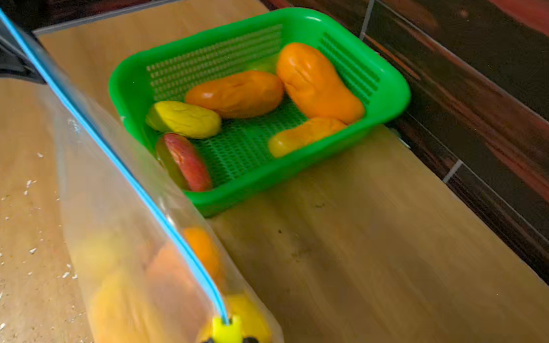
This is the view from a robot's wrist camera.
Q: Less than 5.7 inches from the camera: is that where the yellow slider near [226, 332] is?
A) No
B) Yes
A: B)
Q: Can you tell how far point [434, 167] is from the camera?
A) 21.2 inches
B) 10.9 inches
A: A)
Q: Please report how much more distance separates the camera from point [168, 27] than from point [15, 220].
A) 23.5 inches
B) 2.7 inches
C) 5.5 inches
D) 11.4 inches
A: D)
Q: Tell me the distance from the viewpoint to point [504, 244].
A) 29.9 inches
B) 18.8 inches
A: B)
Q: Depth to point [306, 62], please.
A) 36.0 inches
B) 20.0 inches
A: B)
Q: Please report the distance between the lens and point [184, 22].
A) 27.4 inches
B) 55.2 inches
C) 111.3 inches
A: A)
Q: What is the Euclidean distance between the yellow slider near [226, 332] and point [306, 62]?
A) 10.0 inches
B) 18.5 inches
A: B)
